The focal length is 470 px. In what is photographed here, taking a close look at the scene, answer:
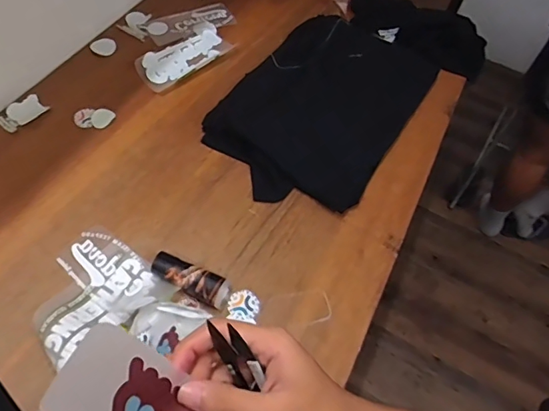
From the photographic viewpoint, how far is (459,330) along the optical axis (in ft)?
5.794

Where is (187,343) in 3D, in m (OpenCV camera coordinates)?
(-0.057, 0.089, 0.312)

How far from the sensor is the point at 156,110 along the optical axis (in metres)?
1.073

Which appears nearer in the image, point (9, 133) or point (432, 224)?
point (9, 133)

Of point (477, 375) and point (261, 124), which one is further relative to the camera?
point (477, 375)

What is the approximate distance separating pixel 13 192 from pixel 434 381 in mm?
1404

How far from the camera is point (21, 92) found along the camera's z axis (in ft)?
3.363

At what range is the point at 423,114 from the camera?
1.177 meters

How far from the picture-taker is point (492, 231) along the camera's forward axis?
1.974 m

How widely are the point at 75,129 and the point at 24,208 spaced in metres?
0.210

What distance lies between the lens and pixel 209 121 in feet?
3.384

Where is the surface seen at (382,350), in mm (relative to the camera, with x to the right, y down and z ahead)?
(363, 484, 1648)

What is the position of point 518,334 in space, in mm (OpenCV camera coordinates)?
(897, 468, 1807)

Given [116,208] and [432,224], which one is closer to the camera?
[116,208]

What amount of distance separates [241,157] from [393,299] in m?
1.007

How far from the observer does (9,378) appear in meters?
0.748

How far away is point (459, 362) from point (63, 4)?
5.397 feet

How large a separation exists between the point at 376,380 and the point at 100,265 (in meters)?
1.085

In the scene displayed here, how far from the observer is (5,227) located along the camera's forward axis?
2.947 ft

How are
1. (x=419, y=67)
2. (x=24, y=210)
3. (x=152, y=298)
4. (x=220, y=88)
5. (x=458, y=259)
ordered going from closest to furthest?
(x=152, y=298), (x=24, y=210), (x=220, y=88), (x=419, y=67), (x=458, y=259)

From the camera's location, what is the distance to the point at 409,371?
1.633 meters

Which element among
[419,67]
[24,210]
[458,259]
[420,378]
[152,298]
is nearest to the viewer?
[152,298]

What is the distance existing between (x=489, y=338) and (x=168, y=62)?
1476 mm
